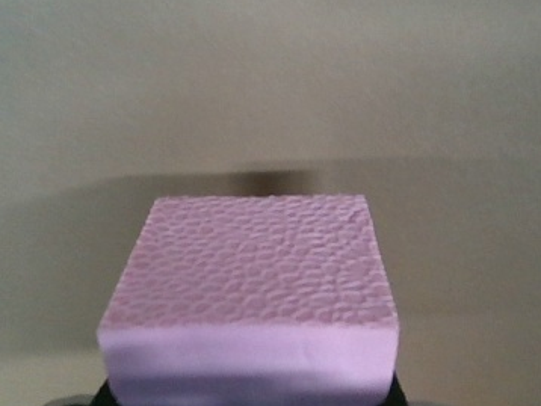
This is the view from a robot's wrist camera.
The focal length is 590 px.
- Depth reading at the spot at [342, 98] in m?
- 0.183 m
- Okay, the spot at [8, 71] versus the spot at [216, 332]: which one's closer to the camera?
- the spot at [216, 332]
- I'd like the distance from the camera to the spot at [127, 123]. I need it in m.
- 0.188 m
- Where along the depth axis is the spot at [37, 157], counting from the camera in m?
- 0.194 m
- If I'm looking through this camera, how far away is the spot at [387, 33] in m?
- 0.172 m
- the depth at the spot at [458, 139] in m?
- 0.190 m
